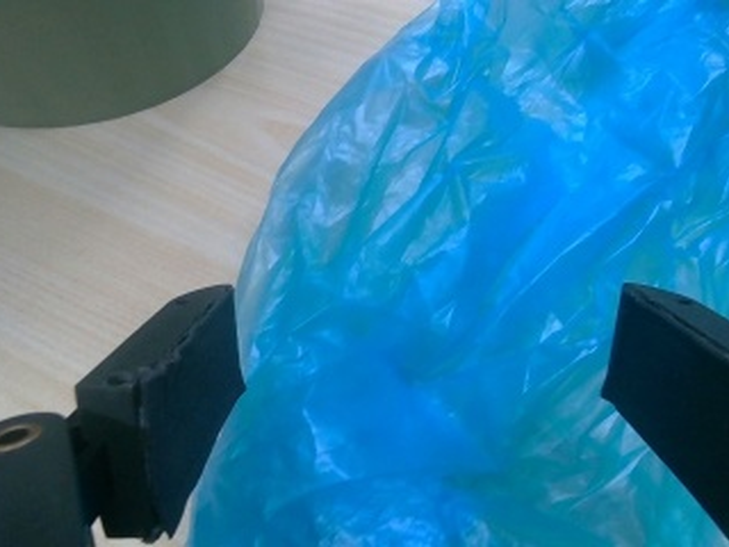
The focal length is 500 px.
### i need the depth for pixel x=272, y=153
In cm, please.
about 20.0 centimeters

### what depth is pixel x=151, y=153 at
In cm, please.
about 20.0 centimeters

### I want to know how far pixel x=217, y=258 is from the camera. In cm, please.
about 17.5 centimeters

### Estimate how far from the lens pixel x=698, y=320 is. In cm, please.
about 7.2 centimeters

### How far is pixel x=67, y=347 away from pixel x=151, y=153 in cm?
about 8.3 centimeters

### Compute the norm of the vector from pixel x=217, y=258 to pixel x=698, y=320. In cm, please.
about 14.4 centimeters

